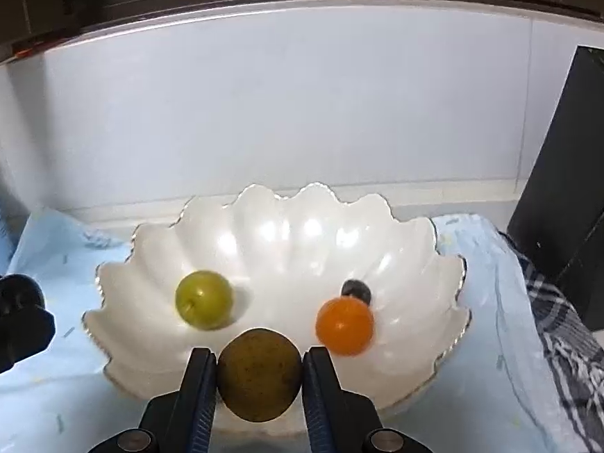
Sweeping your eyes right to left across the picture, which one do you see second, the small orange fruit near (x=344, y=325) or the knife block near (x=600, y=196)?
The small orange fruit.

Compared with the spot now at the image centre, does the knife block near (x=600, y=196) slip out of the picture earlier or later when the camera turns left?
Earlier.

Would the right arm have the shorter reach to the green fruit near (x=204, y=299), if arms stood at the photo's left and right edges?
No.

